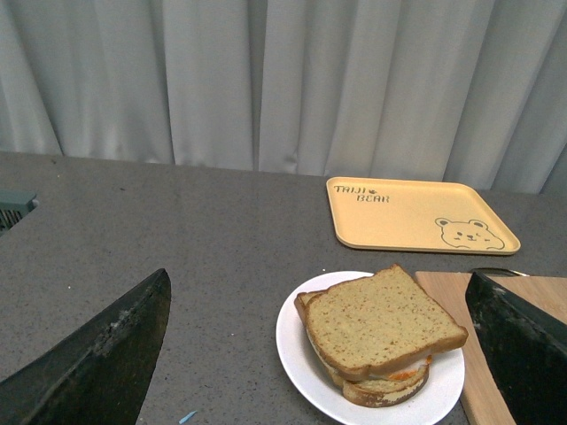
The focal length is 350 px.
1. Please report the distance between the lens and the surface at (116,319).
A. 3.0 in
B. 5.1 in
A.
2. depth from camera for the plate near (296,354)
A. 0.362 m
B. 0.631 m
A.
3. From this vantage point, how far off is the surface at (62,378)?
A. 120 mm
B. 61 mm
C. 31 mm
B.
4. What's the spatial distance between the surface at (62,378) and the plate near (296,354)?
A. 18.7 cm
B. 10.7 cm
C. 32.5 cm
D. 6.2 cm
C.
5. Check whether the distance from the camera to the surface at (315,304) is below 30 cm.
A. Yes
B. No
B.
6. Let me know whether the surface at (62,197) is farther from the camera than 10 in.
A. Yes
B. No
A.
